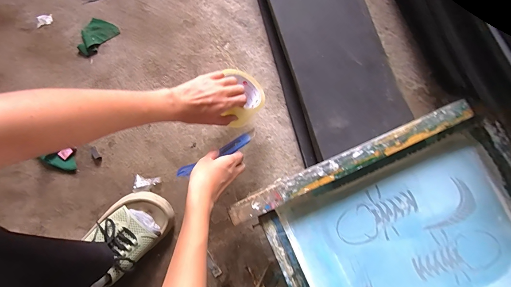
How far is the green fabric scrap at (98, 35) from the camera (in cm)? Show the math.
Edges: (78, 52), (113, 24)
Actual span ≈ 9.7 cm
Span in pixels = √((113 − 78)² + (52 − 24)²) = 45 px
Focal length ≈ 270 px
Depth = focal length × actual span ÷ span in pixels = 270 × 9.7 ÷ 45 = 58.2 cm
